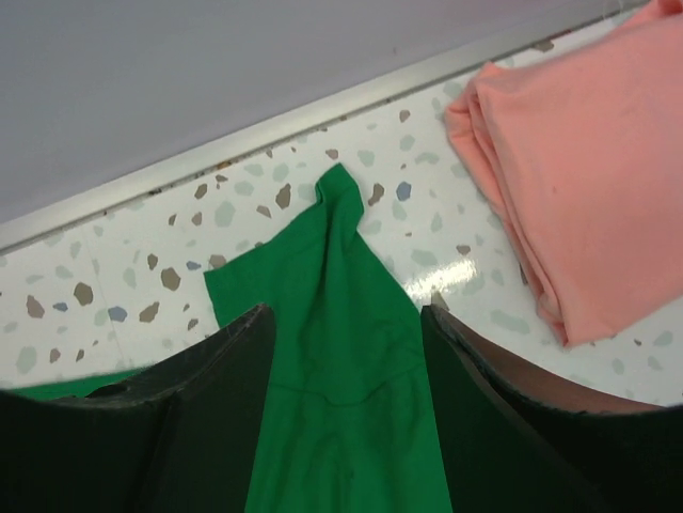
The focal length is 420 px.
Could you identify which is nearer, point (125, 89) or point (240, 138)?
point (125, 89)

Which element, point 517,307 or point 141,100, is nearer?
point 141,100

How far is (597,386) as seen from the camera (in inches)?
12.40

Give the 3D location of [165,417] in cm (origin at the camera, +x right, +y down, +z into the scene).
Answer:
(-2.8, 2.3, 6.4)

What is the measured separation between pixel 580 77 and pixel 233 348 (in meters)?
0.324

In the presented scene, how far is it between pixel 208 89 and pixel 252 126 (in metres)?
0.061

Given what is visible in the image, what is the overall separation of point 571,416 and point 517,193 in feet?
0.908

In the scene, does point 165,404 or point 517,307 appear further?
point 517,307

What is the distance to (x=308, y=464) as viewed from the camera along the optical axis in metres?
0.310

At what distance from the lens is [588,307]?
29.8 centimetres

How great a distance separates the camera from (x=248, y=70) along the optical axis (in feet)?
0.947

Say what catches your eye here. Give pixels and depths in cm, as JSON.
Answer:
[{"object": "folded salmon-pink t-shirt", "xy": [582, 171], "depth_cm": 30.3}]

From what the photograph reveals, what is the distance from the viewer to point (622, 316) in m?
0.295

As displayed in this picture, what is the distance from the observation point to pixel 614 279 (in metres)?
0.295

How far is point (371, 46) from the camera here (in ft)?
1.037

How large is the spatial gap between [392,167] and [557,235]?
0.135m

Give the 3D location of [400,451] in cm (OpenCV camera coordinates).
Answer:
(3.7, 13.9, 31.0)

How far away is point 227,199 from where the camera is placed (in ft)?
1.111
